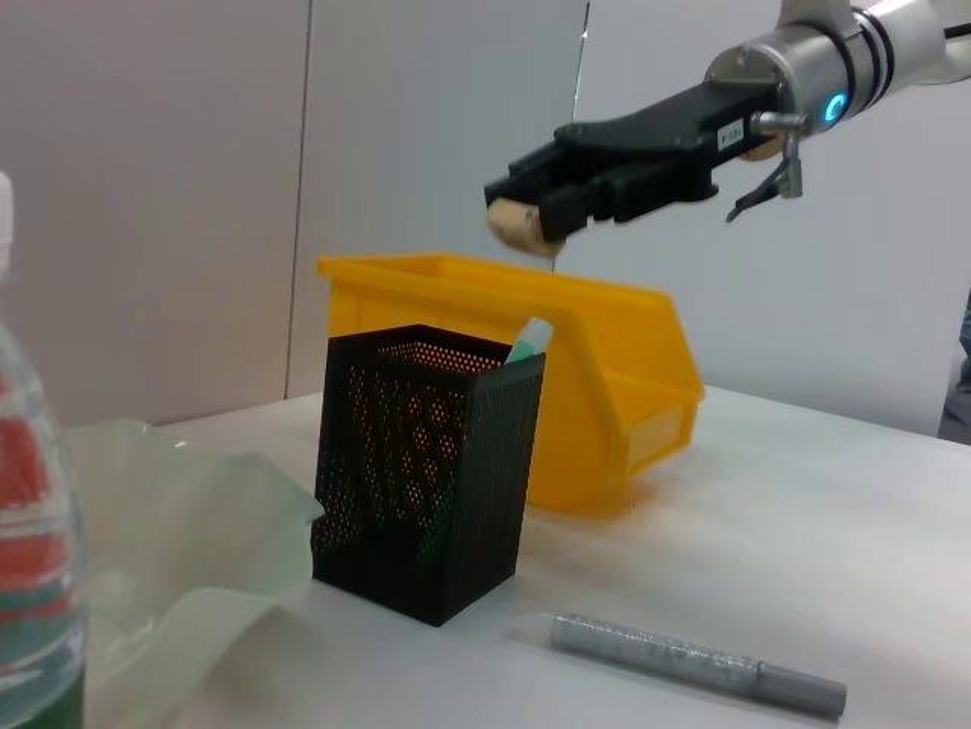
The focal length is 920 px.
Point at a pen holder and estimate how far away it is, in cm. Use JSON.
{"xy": [430, 424], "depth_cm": 37.5}
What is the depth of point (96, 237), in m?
0.540
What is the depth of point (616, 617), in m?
0.416
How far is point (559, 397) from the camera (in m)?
0.506
